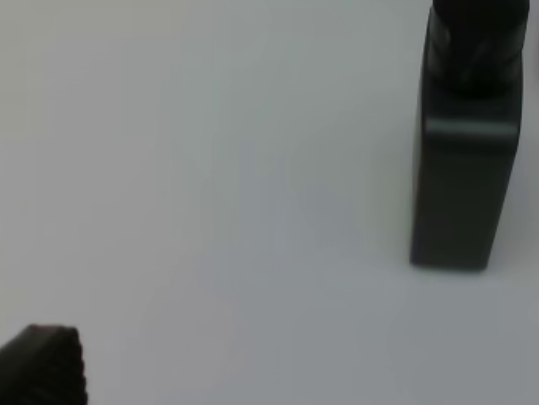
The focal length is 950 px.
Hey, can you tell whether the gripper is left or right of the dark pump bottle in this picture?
left
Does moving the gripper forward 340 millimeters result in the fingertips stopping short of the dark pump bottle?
No
